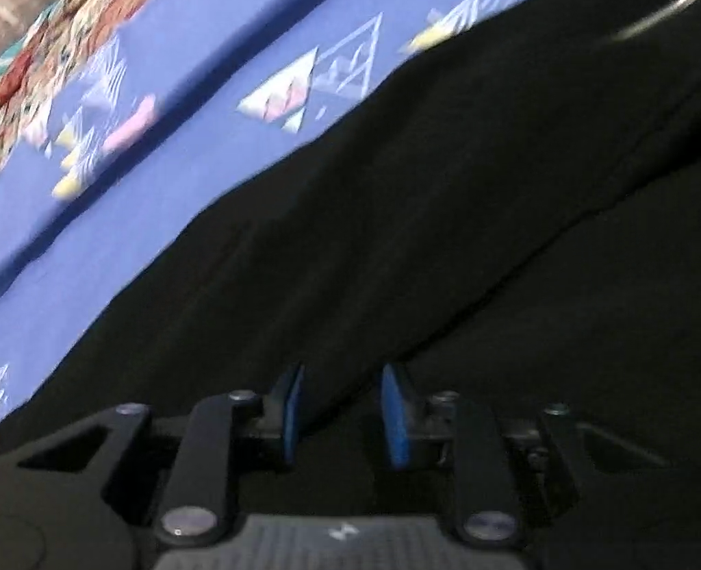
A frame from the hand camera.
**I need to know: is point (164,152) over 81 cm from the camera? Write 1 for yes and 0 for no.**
0

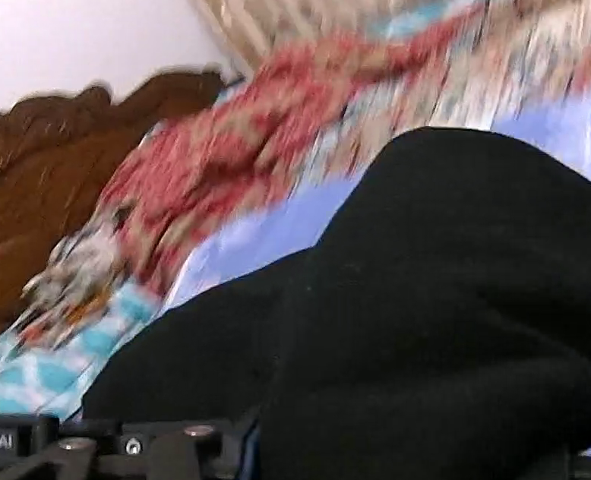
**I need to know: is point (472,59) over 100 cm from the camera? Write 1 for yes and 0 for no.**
0

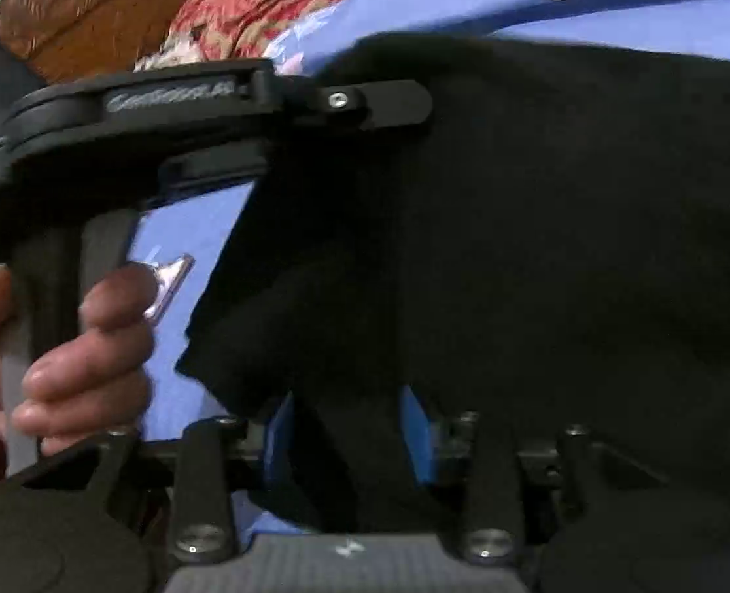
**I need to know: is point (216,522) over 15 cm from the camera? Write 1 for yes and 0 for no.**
0

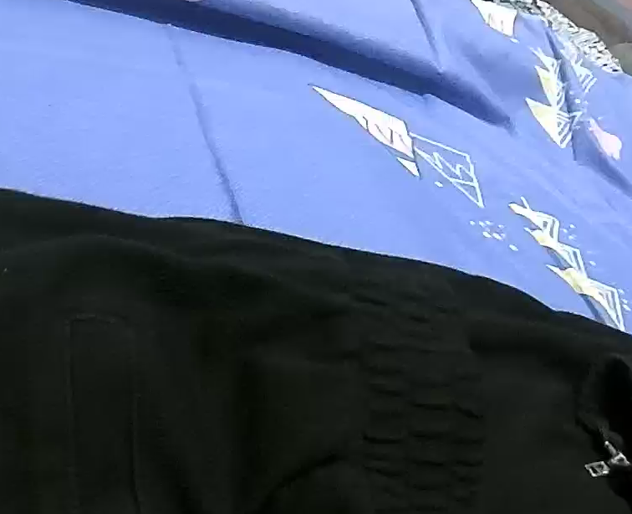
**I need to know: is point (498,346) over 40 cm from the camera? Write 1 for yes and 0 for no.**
0

